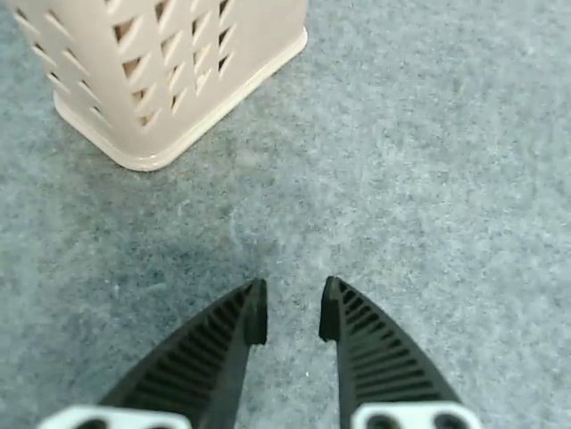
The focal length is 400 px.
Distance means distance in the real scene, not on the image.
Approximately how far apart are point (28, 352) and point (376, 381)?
13.7 cm

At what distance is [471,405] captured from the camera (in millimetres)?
162

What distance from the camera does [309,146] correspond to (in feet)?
0.692

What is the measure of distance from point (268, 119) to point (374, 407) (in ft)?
0.550

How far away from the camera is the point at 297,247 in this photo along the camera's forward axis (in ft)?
0.603

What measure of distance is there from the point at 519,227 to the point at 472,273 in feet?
0.132

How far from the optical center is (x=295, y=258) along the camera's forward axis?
0.181 metres

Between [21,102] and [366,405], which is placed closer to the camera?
[366,405]

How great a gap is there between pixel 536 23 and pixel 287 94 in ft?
0.646

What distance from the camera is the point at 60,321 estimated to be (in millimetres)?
159

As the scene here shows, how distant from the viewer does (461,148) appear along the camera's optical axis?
0.731 ft

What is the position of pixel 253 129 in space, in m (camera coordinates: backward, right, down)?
(-0.211, -0.022, -0.045)

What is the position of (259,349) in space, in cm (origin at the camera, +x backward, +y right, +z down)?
(-16.2, -1.5, 5.4)

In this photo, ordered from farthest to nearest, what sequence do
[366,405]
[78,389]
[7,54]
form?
[7,54]
[78,389]
[366,405]

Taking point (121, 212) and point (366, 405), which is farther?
point (121, 212)

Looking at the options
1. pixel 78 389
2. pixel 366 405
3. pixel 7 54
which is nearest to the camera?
pixel 366 405

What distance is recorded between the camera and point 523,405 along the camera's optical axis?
16.4cm

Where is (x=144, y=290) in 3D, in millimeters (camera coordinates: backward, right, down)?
(-167, -62, 31)

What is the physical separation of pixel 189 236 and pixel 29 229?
0.222 feet

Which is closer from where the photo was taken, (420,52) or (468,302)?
(468,302)

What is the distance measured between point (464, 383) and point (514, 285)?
0.054 meters

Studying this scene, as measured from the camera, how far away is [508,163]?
8.74 inches

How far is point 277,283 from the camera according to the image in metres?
0.175
